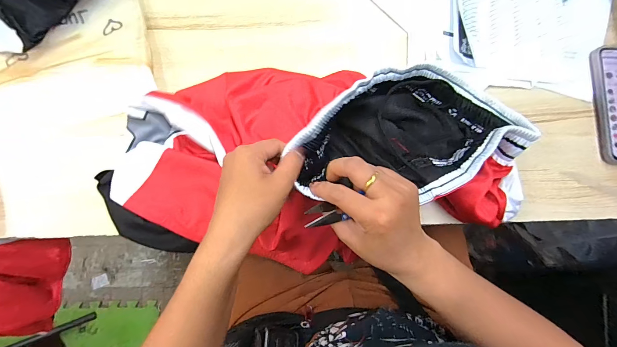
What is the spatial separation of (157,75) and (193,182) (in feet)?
0.527

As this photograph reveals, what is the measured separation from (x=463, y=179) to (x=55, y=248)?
58.1cm

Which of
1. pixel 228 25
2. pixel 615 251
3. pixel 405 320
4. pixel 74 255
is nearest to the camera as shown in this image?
pixel 405 320

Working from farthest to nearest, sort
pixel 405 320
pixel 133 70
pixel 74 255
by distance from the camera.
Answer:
1. pixel 74 255
2. pixel 133 70
3. pixel 405 320

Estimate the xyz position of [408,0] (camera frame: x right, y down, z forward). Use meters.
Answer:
(0.145, -0.251, 0.416)

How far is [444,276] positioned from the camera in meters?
0.269

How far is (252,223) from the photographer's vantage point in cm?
24.5

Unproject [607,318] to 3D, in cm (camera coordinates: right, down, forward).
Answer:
(65.3, 31.7, 62.5)

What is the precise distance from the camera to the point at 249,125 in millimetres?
366

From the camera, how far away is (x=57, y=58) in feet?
1.244

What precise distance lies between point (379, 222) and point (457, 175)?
142 mm

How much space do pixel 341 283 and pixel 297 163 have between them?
0.722ft

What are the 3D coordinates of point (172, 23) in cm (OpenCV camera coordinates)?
(-19.0, -21.0, 40.0)

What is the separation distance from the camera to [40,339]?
86.4cm

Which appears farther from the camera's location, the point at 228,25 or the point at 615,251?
the point at 615,251

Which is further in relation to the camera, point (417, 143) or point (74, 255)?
point (74, 255)

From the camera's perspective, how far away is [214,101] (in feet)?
1.242

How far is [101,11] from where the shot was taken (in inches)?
15.33

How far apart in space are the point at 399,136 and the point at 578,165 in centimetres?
27.2

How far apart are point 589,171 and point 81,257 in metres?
1.318

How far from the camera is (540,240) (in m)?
0.757

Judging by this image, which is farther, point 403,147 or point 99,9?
point 99,9

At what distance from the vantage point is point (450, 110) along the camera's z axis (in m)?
0.385
